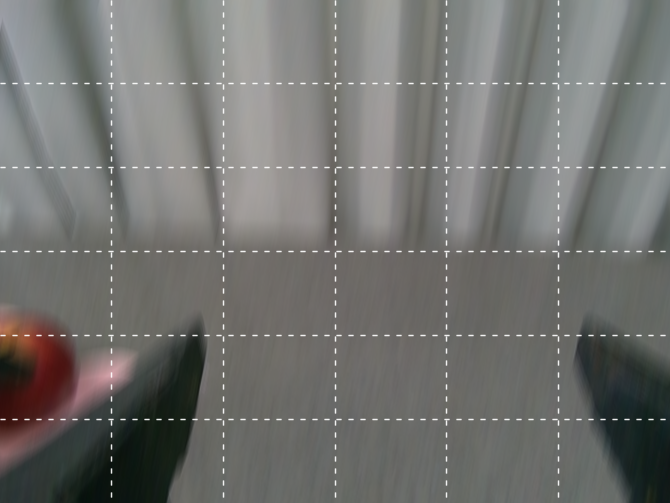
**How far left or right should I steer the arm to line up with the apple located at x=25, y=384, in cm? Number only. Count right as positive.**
-20.9

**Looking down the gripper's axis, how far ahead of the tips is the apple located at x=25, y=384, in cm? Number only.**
12.2

